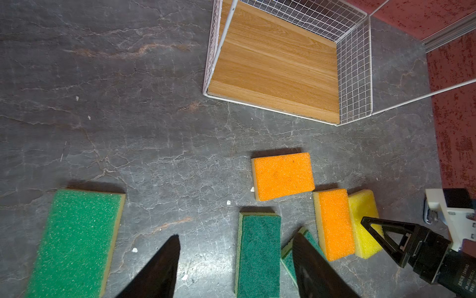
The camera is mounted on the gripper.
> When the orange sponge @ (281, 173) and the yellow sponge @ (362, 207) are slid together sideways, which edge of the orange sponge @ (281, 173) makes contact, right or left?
right
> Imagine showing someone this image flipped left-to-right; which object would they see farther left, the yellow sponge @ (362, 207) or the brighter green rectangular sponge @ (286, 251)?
the yellow sponge
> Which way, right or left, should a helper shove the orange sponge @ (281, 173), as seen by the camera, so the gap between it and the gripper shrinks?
left
